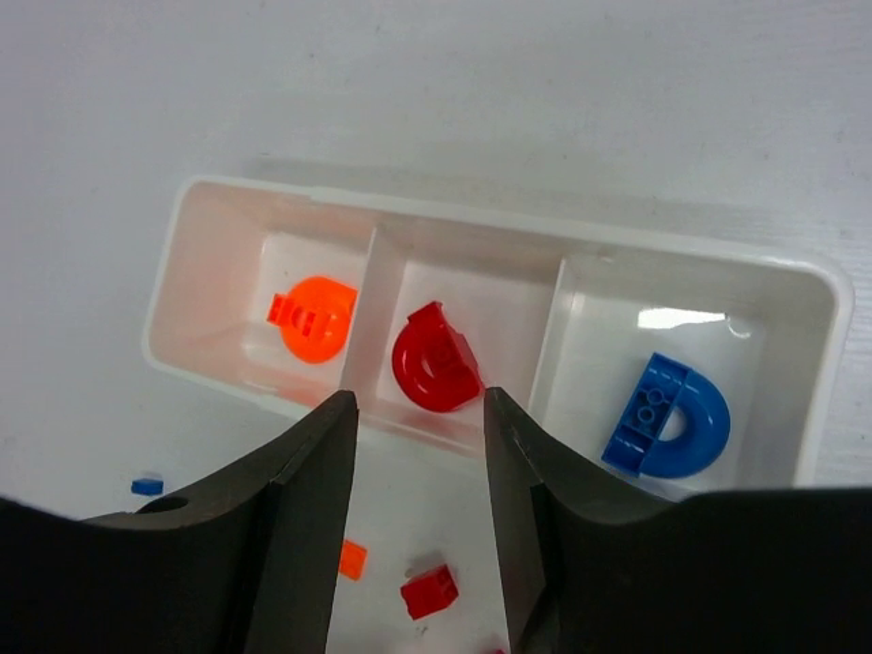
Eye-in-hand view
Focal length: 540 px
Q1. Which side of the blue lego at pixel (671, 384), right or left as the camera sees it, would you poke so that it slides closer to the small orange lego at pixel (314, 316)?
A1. right

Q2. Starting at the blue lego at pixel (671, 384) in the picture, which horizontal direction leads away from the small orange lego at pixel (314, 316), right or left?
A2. right

